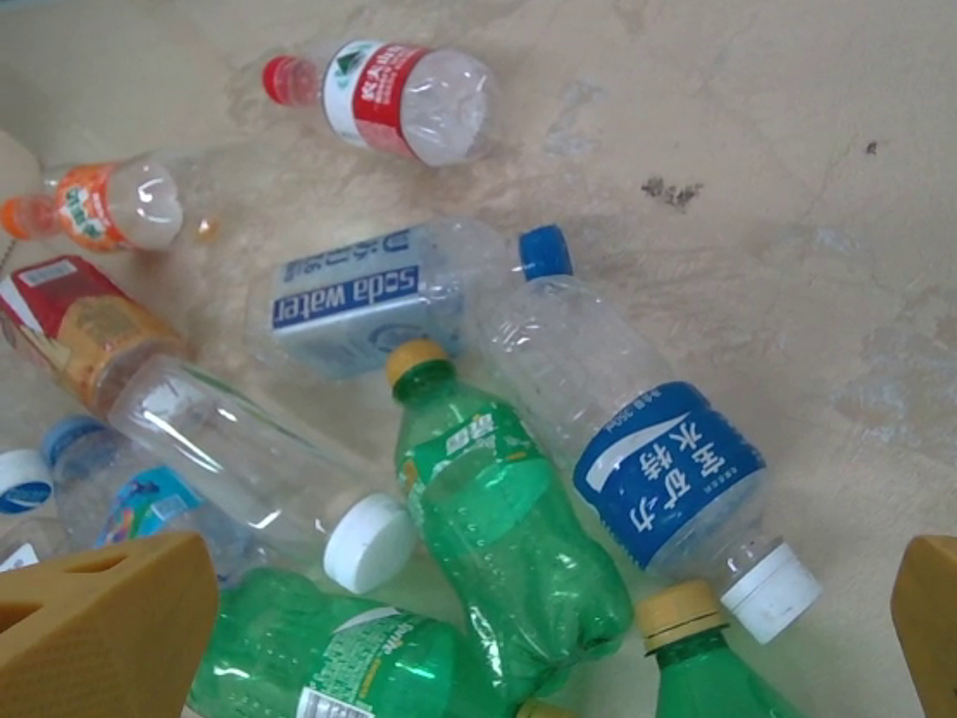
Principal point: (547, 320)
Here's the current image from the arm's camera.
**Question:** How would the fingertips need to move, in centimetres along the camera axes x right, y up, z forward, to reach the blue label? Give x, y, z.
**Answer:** (4.0, -1.6, 14.4)

